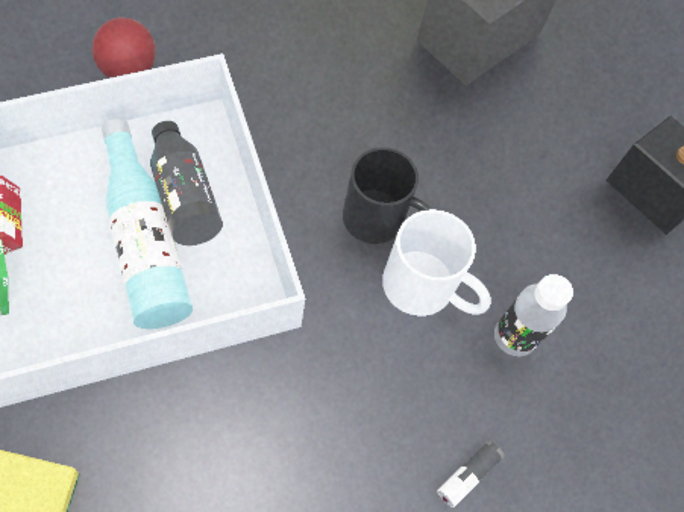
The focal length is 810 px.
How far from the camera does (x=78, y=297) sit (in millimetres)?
812

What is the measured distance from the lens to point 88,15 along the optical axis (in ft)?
3.197

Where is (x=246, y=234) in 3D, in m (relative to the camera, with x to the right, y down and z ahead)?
(-0.104, -0.023, 0.864)

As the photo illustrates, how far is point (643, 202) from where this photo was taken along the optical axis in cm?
91.4

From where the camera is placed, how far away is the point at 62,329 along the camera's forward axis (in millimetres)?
795

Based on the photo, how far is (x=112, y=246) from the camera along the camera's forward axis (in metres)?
0.841

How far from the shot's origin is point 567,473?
2.595 feet

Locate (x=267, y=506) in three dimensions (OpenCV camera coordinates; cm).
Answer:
(-7.0, 23.5, 74.5)

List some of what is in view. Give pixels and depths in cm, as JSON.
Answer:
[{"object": "bottle", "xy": [143, 237], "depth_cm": 78.3}, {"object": "battery", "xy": [470, 473], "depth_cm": 75.9}, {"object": "ball", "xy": [123, 47], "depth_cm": 87.8}]

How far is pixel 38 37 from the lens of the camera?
0.954m

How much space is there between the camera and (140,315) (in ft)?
2.503
